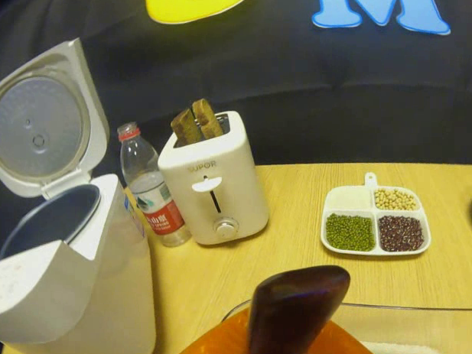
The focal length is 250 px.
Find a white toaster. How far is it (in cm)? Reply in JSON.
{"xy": [207, 168], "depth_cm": 27.6}
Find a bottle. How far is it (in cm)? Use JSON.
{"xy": [139, 157], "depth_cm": 28.8}
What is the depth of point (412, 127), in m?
0.50
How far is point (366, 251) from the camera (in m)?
0.29
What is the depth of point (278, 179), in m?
0.50
